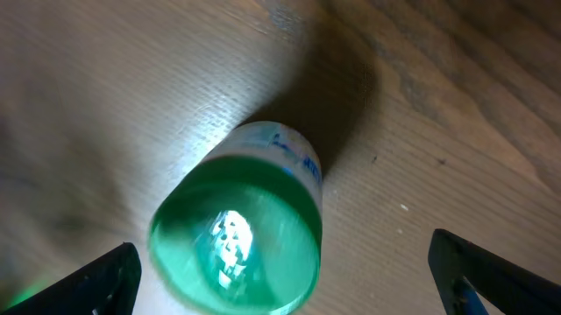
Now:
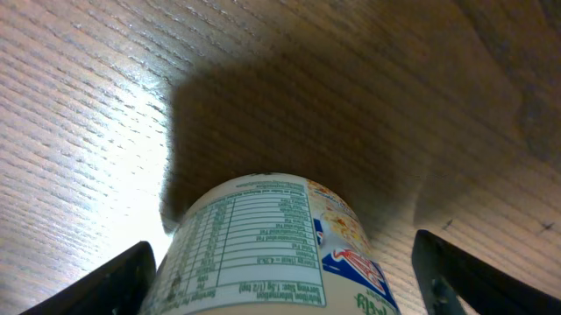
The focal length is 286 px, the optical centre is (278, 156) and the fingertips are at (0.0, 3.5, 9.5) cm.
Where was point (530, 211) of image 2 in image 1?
[426, 150]
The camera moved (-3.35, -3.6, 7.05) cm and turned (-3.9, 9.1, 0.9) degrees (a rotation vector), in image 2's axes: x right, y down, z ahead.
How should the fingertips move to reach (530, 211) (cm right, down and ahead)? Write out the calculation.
Match in image 1: (426, 150)
Lens distortion: small
Corrected for the turn = (426, 150) rotated by (3.9, -9.1, -0.9) degrees = (373, 130)
Disparity in x = 373 - 530 = -157 px
Pixels from centre = 373 - 278 = 95 px
Depth = (focal length × move right - pixels from centre × move ahead) / disparity = (286 × (-3.35) - 95 × 7.05) / (-157) = (-958.1 - 669.75) / (-157) = -1627.85 / (-157) = 10.4 cm
Right of the camera = (x - centre x) × depth / focal length = (530 - 278) × 10.4 / 286 = 9.2 cm
Down from the camera = (y - centre y) × depth / focal length = (211 - 156) × 10.4 / 286 = 2.0 cm
From the fingertips = (right, down, depth) - fingertips = (9.2, 2.0, 10.4) - (0.0, 3.5, 9.5) = (9.2, -1.5, 0.9) cm
Between the fingers? no
